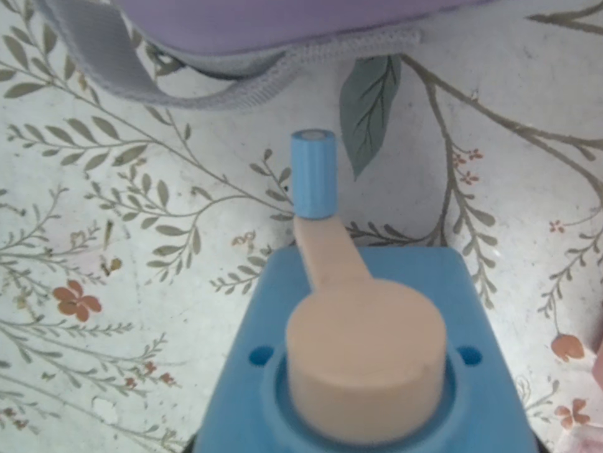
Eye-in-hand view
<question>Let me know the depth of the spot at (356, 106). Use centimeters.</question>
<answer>11.4</answer>
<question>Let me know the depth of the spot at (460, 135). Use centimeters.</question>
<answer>11.1</answer>
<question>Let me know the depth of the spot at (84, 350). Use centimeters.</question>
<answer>16.5</answer>
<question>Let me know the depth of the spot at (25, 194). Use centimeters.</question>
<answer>14.6</answer>
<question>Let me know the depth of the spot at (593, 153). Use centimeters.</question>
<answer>10.4</answer>
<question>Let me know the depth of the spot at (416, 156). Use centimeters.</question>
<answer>11.5</answer>
